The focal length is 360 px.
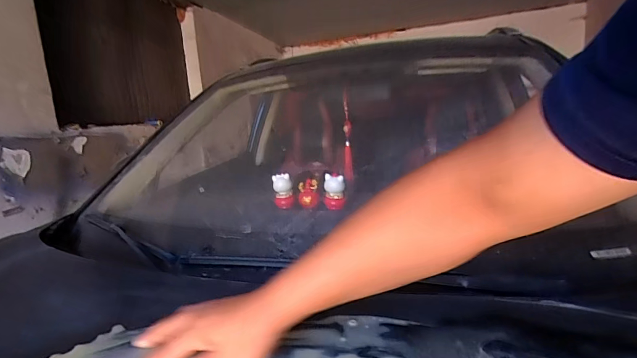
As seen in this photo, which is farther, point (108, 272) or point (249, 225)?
point (249, 225)

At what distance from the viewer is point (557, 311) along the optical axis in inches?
16.98

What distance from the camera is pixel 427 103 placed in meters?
1.387

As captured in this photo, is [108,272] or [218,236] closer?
[108,272]

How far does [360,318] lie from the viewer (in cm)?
42.9

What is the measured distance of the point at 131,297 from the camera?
0.524 metres

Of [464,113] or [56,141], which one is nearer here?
[464,113]

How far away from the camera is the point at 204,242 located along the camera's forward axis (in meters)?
0.736

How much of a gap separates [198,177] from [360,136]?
0.767 metres

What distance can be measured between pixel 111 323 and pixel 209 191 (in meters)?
1.243

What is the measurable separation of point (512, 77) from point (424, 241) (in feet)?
4.222

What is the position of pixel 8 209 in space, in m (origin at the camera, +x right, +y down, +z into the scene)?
(-1.815, 0.179, 2.038)

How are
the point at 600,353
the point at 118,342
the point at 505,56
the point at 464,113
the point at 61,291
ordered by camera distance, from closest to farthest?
the point at 600,353, the point at 118,342, the point at 61,291, the point at 505,56, the point at 464,113

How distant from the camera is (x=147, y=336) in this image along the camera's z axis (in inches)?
14.28

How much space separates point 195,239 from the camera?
2.467ft

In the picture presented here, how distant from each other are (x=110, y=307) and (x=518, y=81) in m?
1.476

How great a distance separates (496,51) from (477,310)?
3.609ft

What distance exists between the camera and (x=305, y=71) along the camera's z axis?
1367 millimetres

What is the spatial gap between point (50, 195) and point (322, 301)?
8.424ft

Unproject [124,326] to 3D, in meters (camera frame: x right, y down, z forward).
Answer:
(-0.249, 0.189, 0.444)

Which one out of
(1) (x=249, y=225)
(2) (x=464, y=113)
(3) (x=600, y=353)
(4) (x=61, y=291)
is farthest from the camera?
(2) (x=464, y=113)

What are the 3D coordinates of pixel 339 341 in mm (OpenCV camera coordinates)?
(23, 181, 391)

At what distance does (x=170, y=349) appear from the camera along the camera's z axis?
32.5 cm
